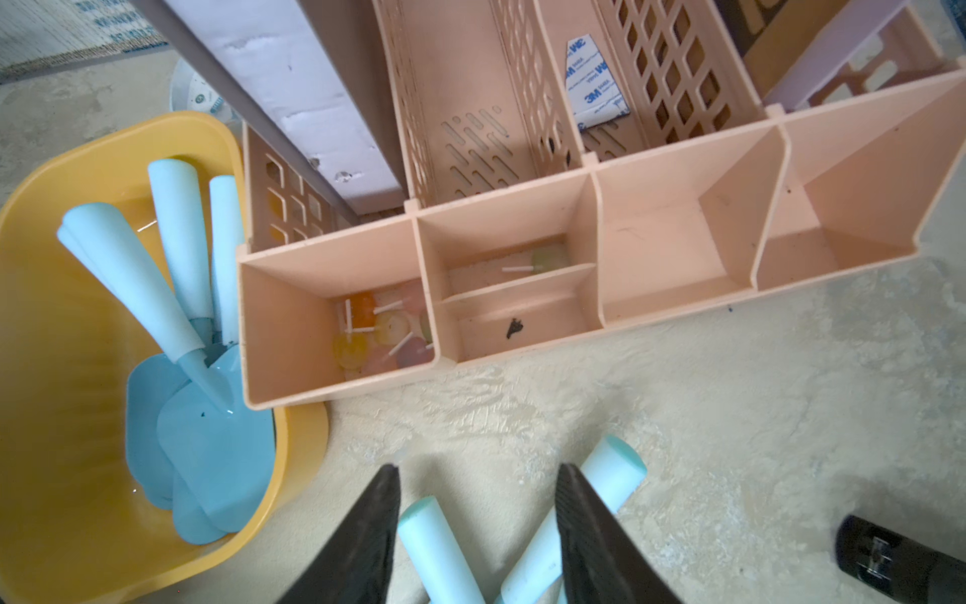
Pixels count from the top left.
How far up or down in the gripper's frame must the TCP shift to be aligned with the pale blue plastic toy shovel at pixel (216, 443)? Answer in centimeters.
down: 7.1 cm
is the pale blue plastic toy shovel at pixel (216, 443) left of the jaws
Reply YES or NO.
YES
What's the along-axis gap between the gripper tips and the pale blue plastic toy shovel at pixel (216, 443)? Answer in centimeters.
7.8 cm
